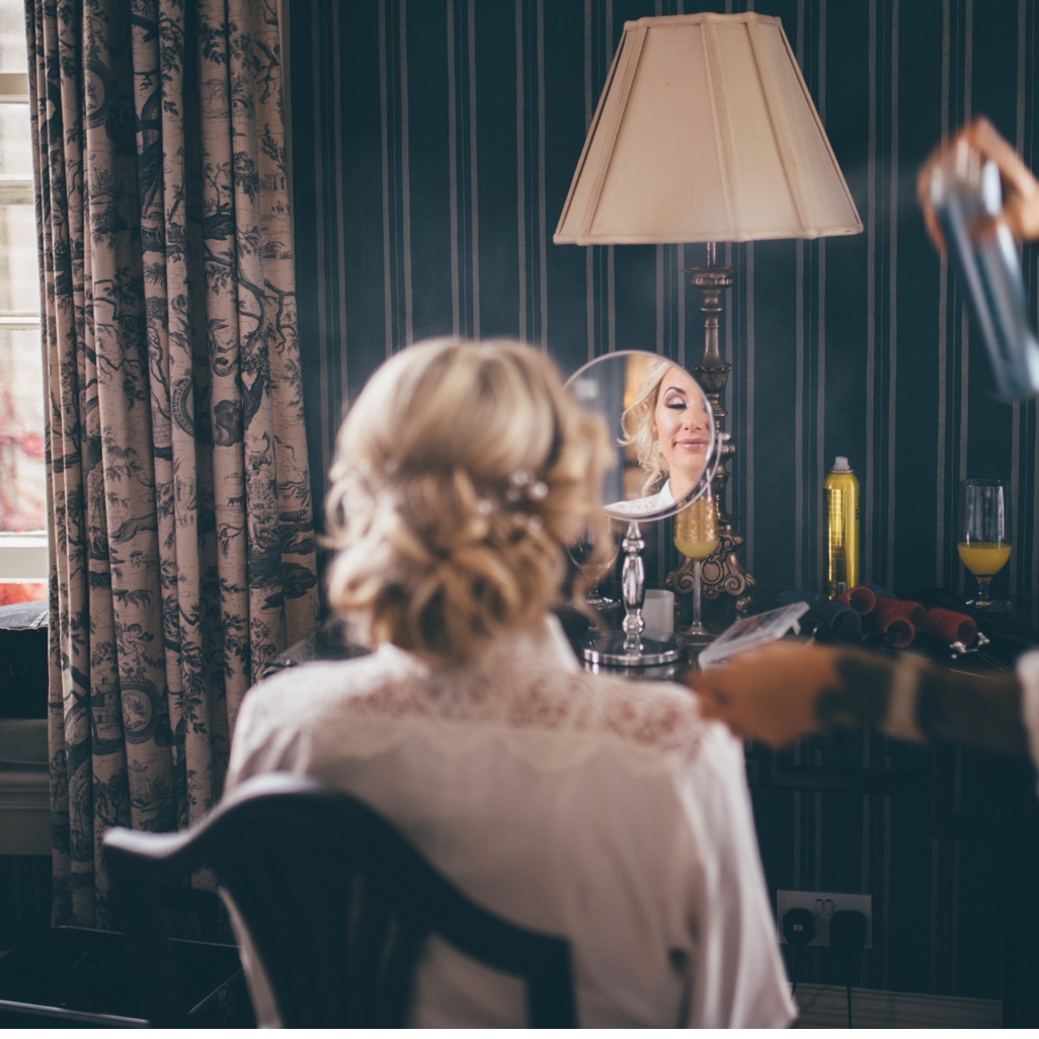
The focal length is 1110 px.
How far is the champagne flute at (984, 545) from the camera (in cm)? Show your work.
Edges: (984, 479), (984, 610)
Real size: about 20.1 cm
Size in pixels = 610 - 479 = 131 px
Depth = focal length * real size / size in pixels = 1110 * 20.1 / 131 = 170.3 cm
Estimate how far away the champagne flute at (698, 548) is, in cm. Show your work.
Edges: (694, 500), (703, 638)
Real size: about 21.1 cm
Size in pixels = sqrt((703 - 694)^2 + (638 - 500)^2) = 138 px
Depth = focal length * real size / size in pixels = 1110 * 21.1 / 138 = 169.7 cm
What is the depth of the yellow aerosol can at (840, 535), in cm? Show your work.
Edges: (841, 455), (844, 591)
Real size: about 21.4 cm
Size in pixels = sqrt((844 - 841)^2 + (591 - 455)^2) = 136 px
Depth = focal length * real size / size in pixels = 1110 * 21.4 / 136 = 174.7 cm
